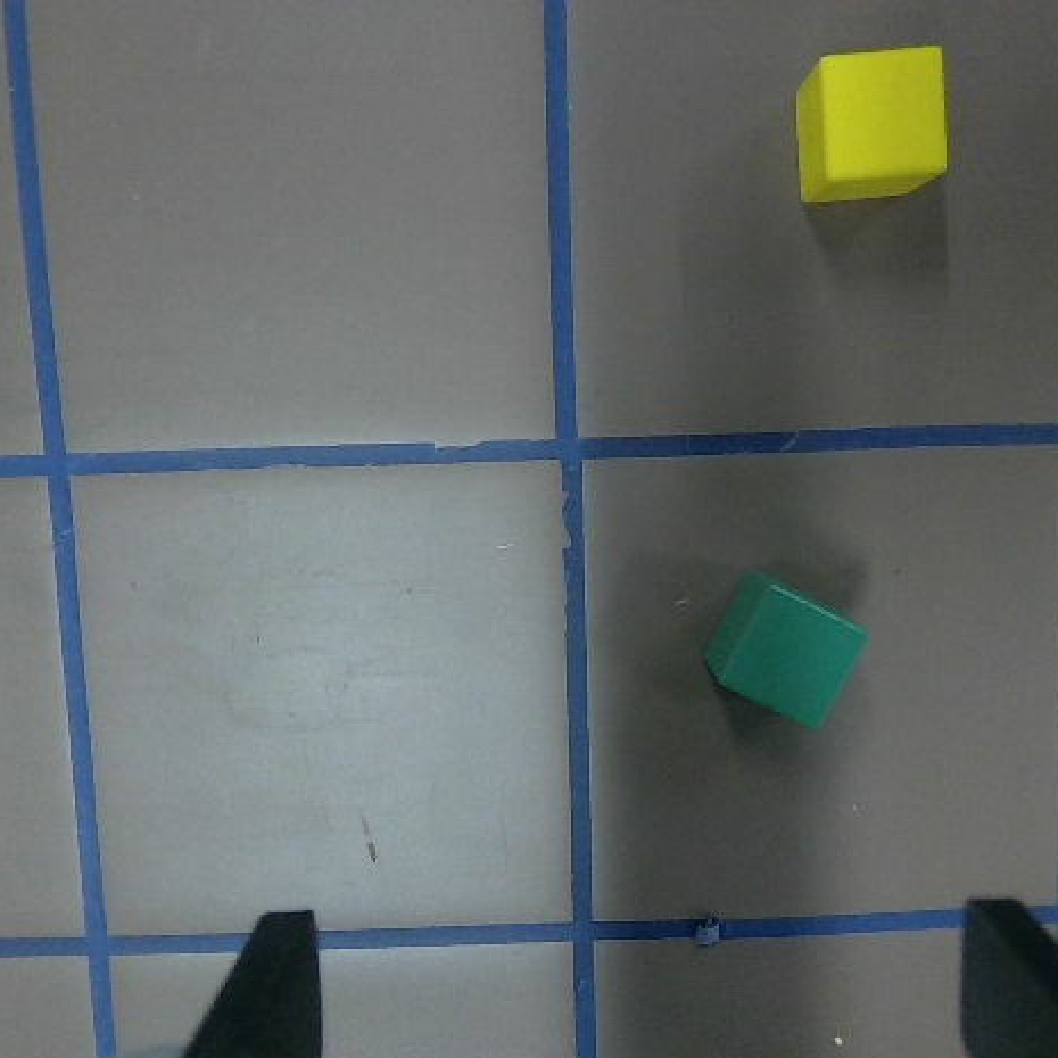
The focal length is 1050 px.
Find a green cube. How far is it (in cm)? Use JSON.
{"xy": [779, 649], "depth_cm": 45.2}
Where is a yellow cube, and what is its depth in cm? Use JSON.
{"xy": [870, 108], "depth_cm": 42.6}
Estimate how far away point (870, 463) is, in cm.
49.3
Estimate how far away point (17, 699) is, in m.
0.51
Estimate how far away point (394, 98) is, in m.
0.47
